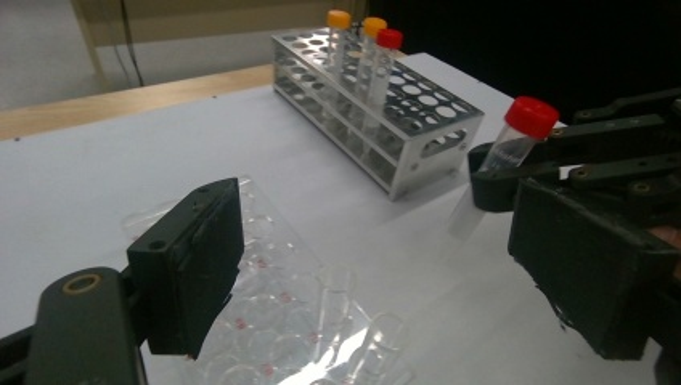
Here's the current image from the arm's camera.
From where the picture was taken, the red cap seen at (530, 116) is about 15.8 centimetres away.
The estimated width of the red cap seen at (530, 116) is 2.0 centimetres.
